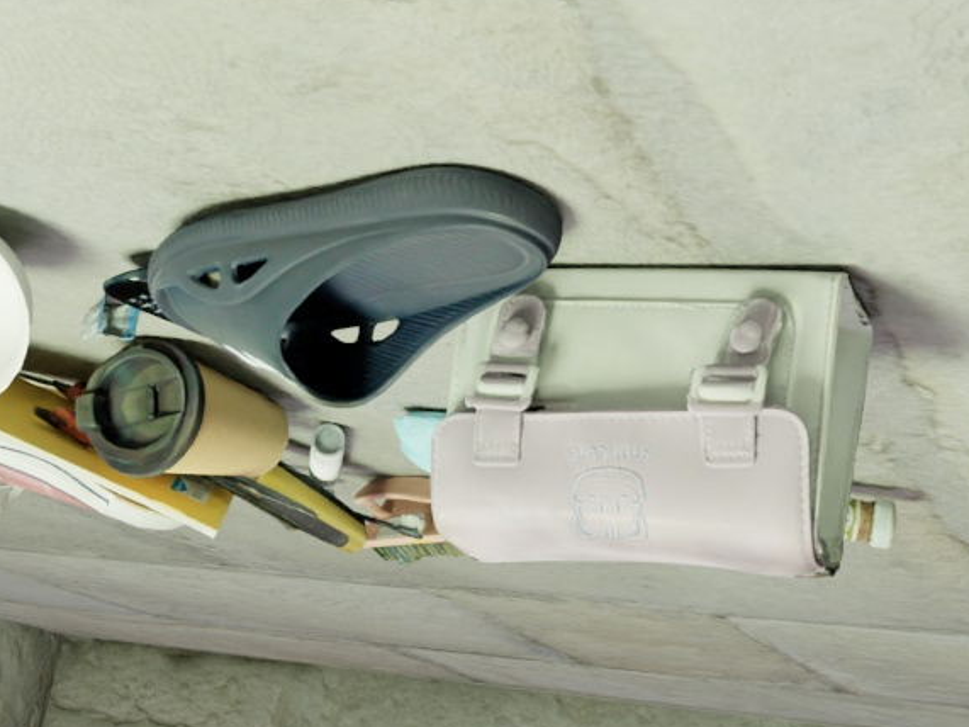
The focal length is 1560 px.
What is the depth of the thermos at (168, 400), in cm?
107.0
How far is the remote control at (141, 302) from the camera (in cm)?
90.5
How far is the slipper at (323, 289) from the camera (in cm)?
77.0
